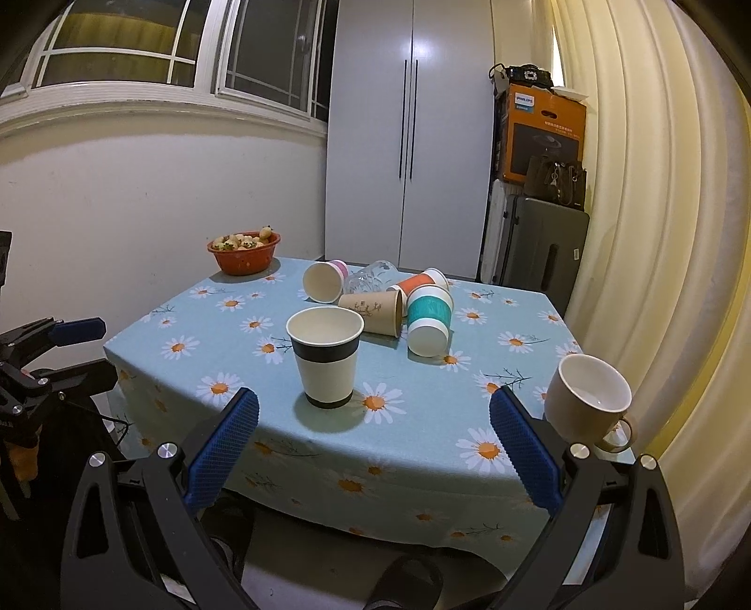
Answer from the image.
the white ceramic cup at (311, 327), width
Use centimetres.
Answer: Around 6 cm.
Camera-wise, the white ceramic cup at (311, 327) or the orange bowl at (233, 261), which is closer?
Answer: The white ceramic cup.
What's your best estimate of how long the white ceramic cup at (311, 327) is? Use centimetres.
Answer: Around 11 cm.
